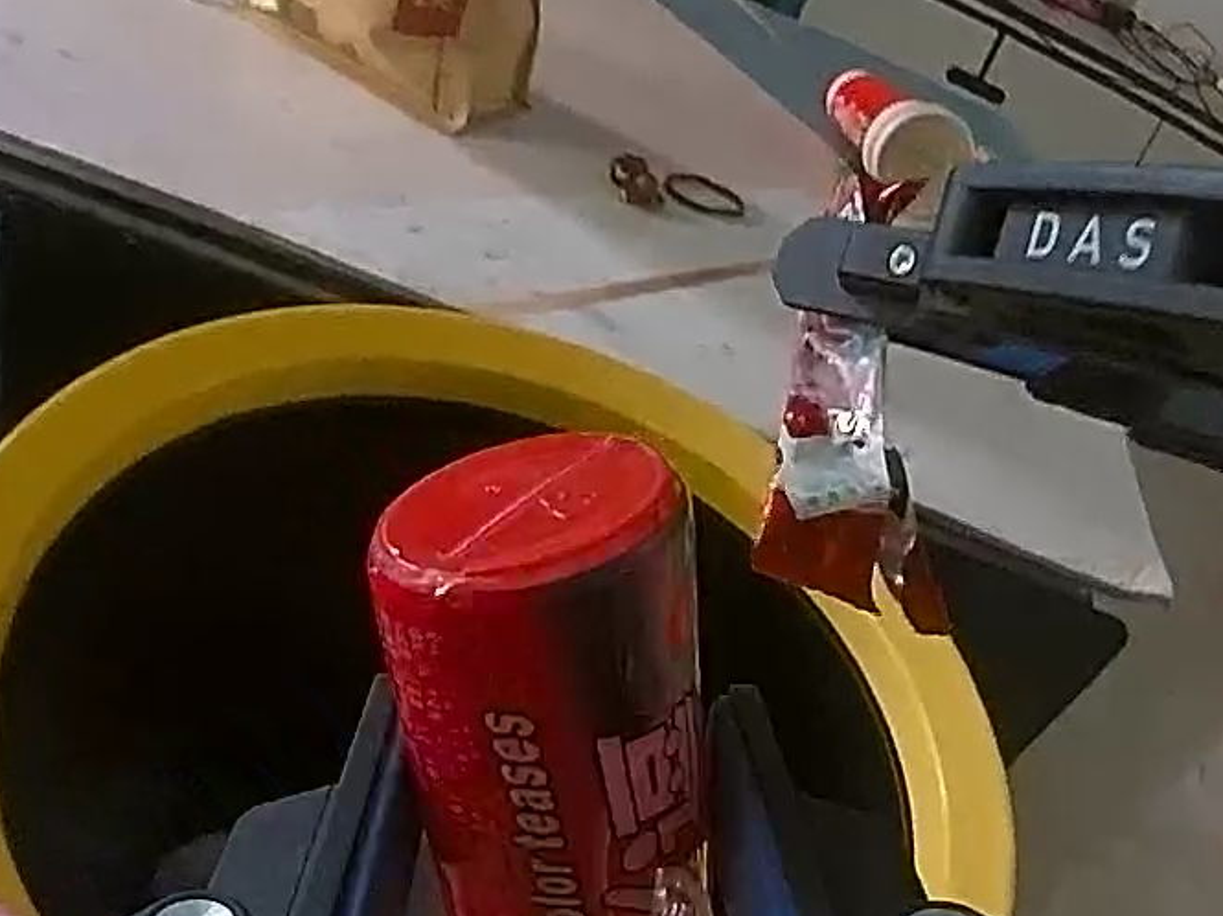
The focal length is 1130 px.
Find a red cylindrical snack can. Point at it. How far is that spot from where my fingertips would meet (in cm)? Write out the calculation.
Where the fingertips would meet: pixel (567, 736), depth ≈ 13.1 cm
Red cylindrical snack can: pixel (539, 571), depth ≈ 8.8 cm
Ahead = object depth − fingertip depth = 8.8 − 13.1 = -4.3 cm
Right of the fingertips ≈ -0.2 cm
Down from the fingertips ≈ -2.5 cm
Straight-line distance = √(ahead² + right² + down²) = √((-4.3)² + (-0.2)² + (-2.5)²) = 5.0 cm
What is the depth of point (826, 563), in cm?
18.7
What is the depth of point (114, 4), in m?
0.642
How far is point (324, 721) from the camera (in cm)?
39.8
